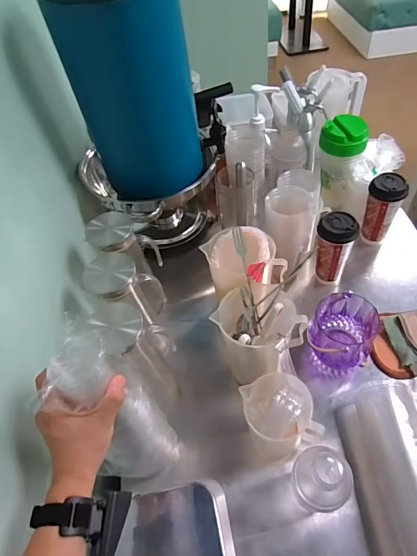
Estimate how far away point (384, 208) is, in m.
0.872
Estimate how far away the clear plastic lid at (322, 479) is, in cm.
52.9
